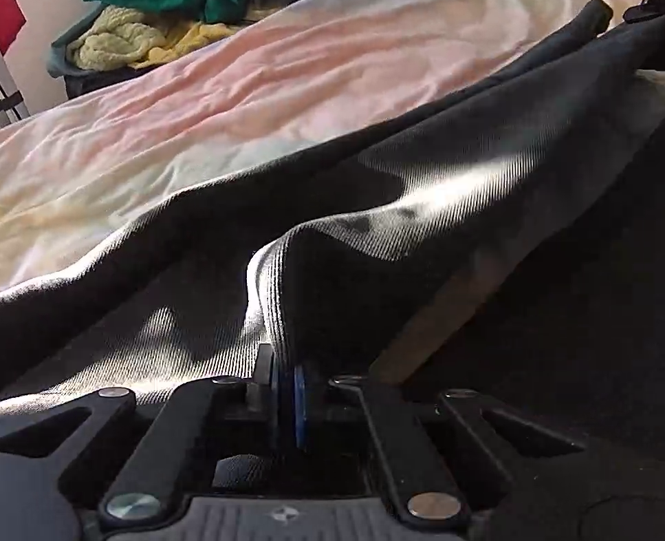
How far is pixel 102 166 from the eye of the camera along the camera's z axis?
41.0 centimetres

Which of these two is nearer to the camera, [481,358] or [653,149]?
[481,358]

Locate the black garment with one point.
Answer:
(417, 195)

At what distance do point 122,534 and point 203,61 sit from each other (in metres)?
0.557

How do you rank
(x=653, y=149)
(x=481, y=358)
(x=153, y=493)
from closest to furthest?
1. (x=153, y=493)
2. (x=481, y=358)
3. (x=653, y=149)

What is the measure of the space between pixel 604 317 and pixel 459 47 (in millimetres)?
381

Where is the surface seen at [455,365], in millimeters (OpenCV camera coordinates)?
(53, 41, 215)

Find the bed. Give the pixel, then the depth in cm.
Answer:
[115,126], 45.0 cm

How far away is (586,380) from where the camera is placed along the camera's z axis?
20.7 centimetres

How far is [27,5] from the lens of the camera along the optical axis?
1251mm

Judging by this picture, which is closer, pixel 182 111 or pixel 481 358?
pixel 481 358

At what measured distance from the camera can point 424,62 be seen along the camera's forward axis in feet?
1.583

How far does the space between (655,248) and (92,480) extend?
0.291 meters

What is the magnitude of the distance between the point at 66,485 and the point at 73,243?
12.71 inches

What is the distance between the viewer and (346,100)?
1.452 feet

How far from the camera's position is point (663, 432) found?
0.584 ft

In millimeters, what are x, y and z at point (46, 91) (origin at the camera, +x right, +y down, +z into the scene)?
(-905, -561, 1383)

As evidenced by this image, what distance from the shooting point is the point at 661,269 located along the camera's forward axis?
24.1 cm

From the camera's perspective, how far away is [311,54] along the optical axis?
51.1cm
